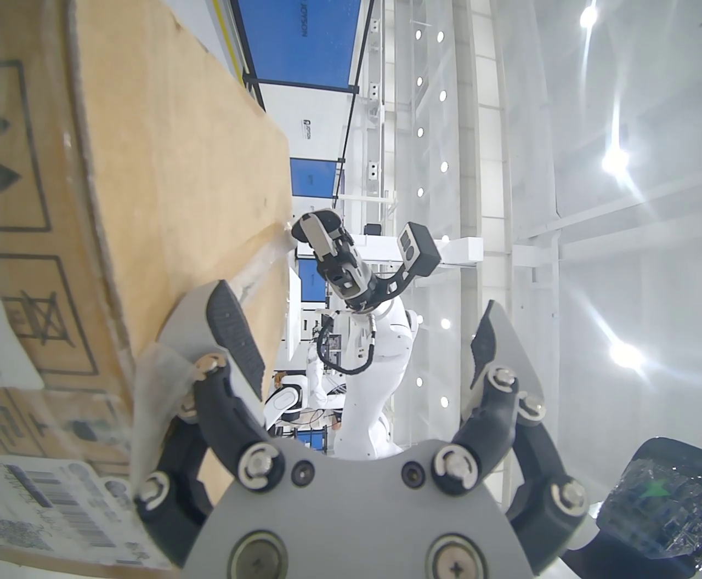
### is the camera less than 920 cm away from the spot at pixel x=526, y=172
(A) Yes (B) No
A

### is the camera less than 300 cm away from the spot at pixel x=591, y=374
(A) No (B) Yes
A

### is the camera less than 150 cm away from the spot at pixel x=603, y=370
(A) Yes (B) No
B

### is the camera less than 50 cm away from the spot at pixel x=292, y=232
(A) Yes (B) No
A

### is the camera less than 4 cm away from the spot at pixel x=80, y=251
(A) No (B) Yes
A

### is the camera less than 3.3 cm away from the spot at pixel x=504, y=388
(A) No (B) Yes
A

